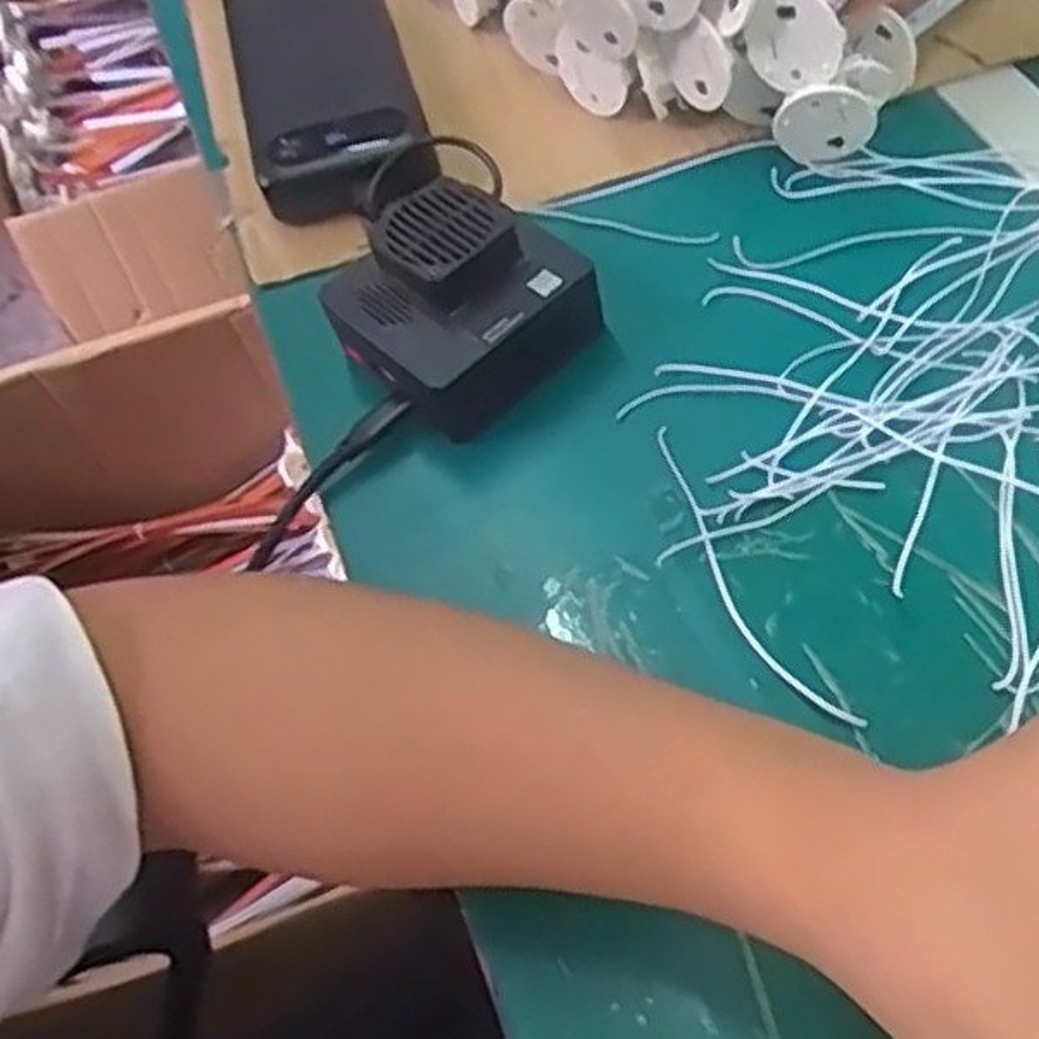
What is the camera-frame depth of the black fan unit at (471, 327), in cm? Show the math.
Opposite edges: (372, 225), (554, 372)
Actual span parallel to the image plane ≈ 8.4 cm
Span in pixels = √((554 - 372)² + (372 - 225)²) = 234 px
Focal length ≈ 1090 px
Distance = focal length · actual span / span in pixels = 1090 · 8.4 / 234 = 39.1 cm
